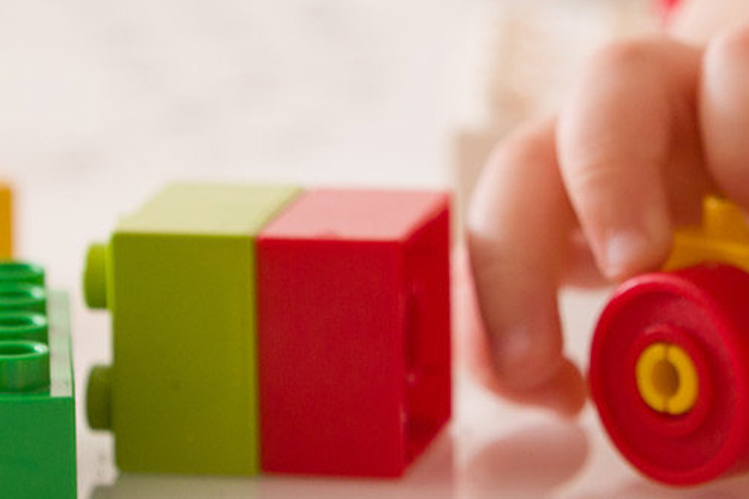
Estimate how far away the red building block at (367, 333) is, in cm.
54.7
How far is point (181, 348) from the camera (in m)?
0.545
